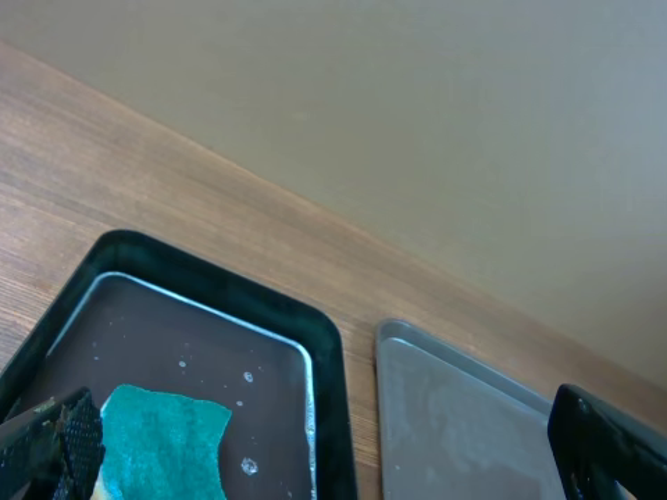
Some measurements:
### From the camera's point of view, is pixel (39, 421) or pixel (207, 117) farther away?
pixel (207, 117)

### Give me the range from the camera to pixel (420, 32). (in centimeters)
52.8

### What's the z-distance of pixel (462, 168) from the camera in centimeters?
62.0

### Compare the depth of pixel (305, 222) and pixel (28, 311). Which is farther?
pixel (305, 222)

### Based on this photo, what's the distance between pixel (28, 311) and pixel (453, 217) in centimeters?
53.6

